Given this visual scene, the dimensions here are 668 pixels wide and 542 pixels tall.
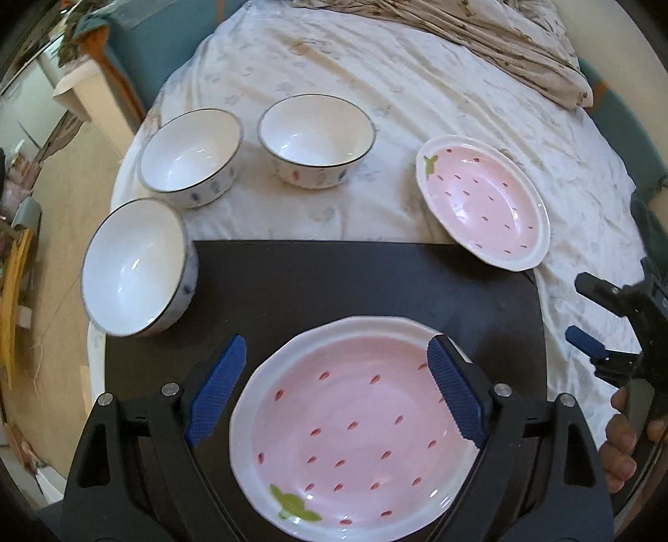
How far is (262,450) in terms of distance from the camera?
0.455ft

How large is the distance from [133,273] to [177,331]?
0.067m

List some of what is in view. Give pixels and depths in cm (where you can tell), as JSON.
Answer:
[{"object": "pink strawberry plate", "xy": [359, 433], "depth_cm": 16.4}, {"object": "white cabinet", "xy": [79, 96]}, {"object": "brown patterned blanket", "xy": [480, 38]}, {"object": "black mat", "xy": [334, 283], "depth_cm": 21.7}, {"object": "white flowered sheet", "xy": [375, 62], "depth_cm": 34.1}, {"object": "floor", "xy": [62, 200]}]

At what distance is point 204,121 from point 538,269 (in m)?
0.417

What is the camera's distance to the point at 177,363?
177 millimetres

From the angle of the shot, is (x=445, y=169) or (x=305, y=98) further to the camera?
(x=445, y=169)

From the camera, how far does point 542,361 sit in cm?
20.8

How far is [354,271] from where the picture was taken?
22.2 centimetres

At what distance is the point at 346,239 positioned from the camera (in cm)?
23.3

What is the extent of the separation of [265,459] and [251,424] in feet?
0.106

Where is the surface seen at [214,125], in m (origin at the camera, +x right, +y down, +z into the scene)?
(-0.125, -0.147, 0.213)

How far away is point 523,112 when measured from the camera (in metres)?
0.351

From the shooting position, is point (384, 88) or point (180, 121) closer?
point (180, 121)

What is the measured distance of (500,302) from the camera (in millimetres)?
227

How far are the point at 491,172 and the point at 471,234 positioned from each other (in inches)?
4.70

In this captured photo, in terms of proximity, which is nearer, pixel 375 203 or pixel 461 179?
pixel 375 203

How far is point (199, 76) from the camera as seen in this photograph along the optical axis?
0.276 metres

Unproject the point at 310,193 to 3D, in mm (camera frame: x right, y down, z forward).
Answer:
(-25, -73, 245)
